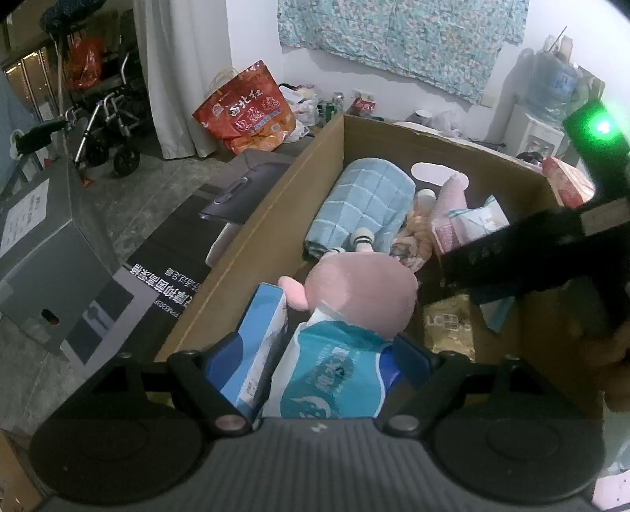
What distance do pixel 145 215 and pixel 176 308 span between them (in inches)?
38.53

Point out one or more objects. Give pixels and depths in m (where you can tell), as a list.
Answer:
- red-orange bag (246,112): 1.181 m
- teal-and-white soft pack (333,378)
- blue-and-white box (256,347): 0.202 m

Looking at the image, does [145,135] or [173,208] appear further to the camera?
[145,135]

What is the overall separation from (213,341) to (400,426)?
0.157 m

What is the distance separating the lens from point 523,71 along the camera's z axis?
1.078 metres

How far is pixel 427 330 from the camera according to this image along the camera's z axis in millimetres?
256

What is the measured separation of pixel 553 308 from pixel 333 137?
305mm

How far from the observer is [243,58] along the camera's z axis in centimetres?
108.8

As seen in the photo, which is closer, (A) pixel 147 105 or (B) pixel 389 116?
(A) pixel 147 105

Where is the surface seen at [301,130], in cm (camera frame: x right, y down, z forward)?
(-9.7, -73.2, 142.4)

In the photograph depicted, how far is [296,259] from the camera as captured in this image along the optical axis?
0.302 meters

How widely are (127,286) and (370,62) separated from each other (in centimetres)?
162.2

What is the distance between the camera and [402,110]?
1549mm

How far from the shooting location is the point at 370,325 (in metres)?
0.232

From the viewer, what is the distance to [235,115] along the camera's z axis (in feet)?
3.814

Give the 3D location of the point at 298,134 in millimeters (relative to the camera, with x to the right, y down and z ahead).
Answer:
(-113, -700, 1406)

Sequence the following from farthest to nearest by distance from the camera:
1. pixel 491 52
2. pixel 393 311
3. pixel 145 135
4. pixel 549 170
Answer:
pixel 145 135 > pixel 491 52 > pixel 549 170 > pixel 393 311

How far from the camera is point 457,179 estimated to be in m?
0.315
